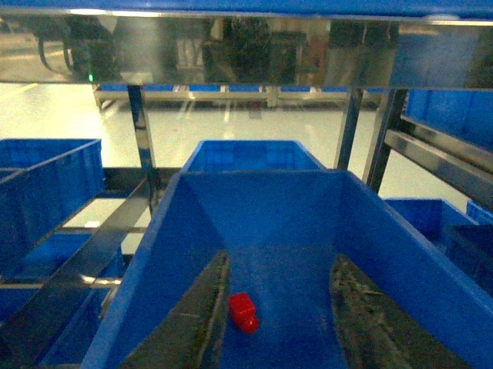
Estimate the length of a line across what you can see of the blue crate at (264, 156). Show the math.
Actual span ≈ 33.0 cm
Edges: (191, 156), (312, 156)
Span in the image = 312 - 191 = 121 px
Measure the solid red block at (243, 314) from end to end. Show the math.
Actual span ≈ 5.8 cm
Edges: (237, 295), (249, 332)
Span in the image = √((249 - 237)² + (332 - 295)²) = 39 px
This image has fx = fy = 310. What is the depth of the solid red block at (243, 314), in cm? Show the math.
Depth = focal length · actual span / span in the image = 310 · 5.8 / 39 = 46.1 cm
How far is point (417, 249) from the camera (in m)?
0.379
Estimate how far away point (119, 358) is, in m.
0.248
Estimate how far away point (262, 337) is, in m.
0.453
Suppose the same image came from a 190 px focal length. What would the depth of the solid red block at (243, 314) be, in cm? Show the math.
Depth = focal length · actual span / span in the image = 190 · 5.8 / 39 = 28.3 cm
